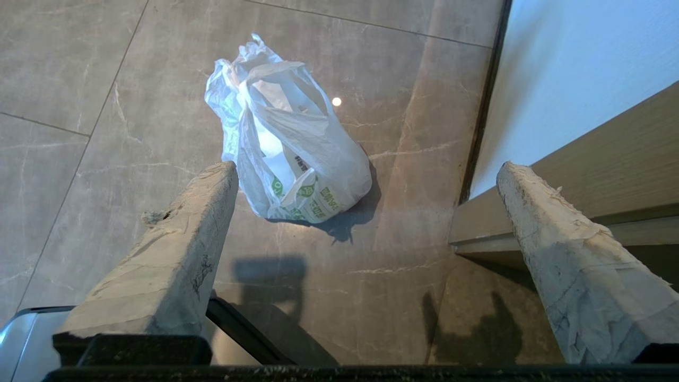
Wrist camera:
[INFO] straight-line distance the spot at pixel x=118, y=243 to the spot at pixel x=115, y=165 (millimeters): 179
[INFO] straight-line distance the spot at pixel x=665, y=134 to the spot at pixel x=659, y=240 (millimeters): 58
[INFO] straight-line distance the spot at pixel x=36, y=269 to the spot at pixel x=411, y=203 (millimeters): 824
